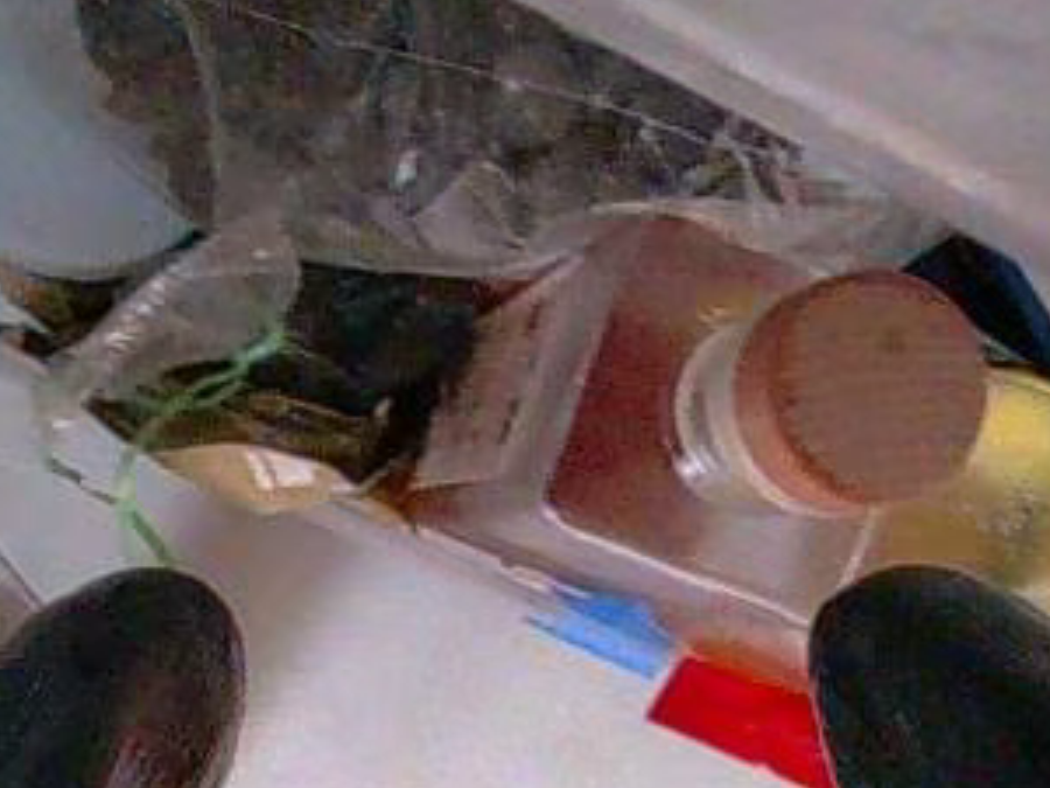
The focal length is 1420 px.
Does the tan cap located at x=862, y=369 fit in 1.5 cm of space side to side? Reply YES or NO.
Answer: NO.
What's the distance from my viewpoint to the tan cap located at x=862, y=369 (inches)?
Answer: About 7.5 in.
